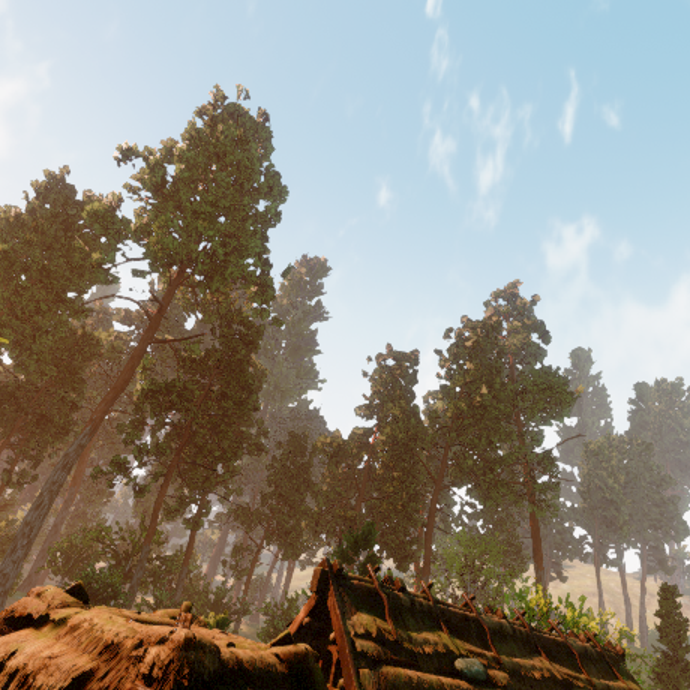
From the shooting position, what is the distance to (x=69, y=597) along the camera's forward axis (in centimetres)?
664

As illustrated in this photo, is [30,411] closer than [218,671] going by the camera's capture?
No

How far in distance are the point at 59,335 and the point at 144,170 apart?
17.2 metres

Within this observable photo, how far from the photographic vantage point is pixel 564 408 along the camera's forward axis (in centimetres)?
6151

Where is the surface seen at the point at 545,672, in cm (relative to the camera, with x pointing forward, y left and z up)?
(1364, -570, -934)

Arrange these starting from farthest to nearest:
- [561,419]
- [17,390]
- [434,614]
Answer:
[561,419] → [17,390] → [434,614]

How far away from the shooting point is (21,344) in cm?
4290

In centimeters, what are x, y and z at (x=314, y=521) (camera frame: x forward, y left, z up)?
(5237, 337, -1928)

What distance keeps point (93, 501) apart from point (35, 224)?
3877 centimetres

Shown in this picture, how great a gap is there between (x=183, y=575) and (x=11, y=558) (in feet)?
47.0

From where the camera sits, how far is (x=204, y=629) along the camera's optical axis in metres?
7.91

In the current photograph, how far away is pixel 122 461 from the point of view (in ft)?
118

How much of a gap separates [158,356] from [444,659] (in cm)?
5494

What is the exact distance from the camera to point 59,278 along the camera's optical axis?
4492 centimetres

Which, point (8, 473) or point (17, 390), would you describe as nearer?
point (8, 473)

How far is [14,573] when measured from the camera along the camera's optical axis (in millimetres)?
33311

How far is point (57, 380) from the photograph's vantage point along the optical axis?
45.6m

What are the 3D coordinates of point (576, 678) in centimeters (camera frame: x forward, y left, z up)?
(1428, -691, -996)

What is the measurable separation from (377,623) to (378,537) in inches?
1633

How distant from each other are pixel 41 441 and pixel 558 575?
7656cm

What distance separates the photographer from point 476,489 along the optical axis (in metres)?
60.6

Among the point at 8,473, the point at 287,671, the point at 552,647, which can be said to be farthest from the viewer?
the point at 8,473

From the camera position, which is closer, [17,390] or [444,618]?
[444,618]
